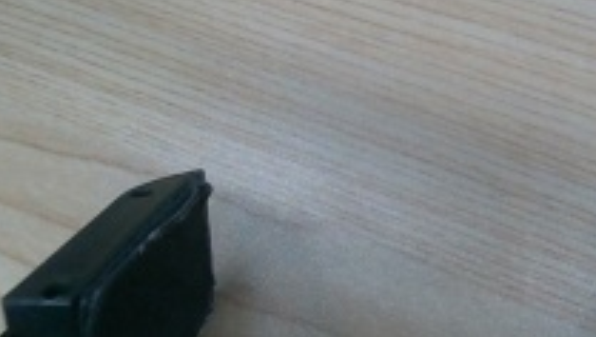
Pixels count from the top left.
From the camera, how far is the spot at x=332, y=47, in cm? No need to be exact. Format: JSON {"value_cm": 13}
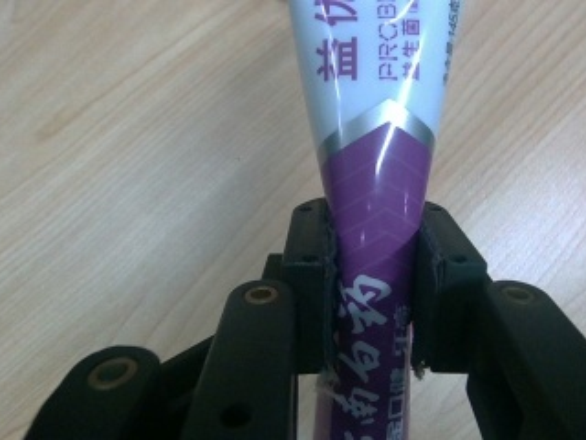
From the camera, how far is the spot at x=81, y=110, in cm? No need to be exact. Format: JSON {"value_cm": 20}
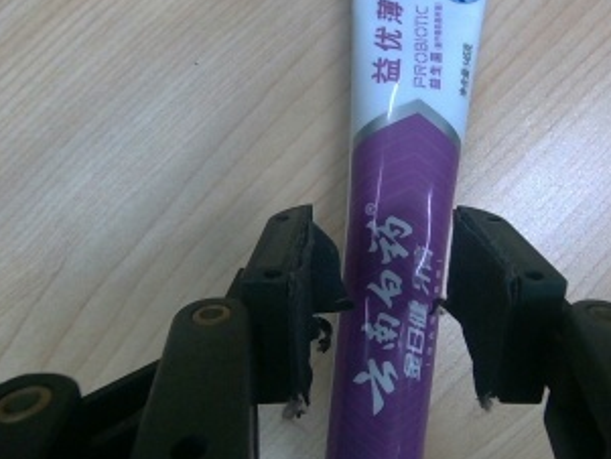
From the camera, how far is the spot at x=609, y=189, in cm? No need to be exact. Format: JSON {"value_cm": 14}
